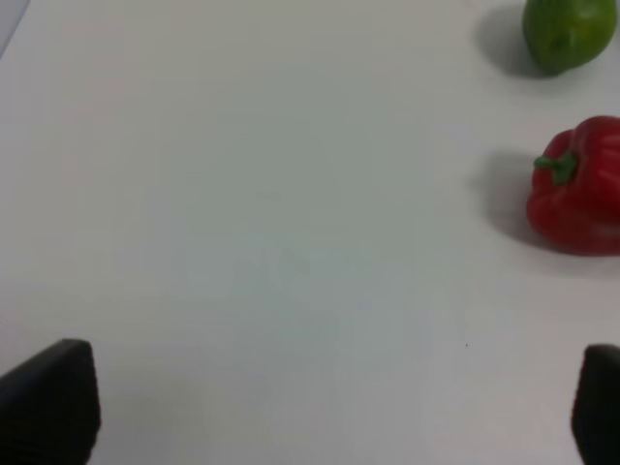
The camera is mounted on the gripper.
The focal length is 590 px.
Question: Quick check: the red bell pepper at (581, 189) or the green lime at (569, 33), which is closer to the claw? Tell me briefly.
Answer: Looks like the red bell pepper.

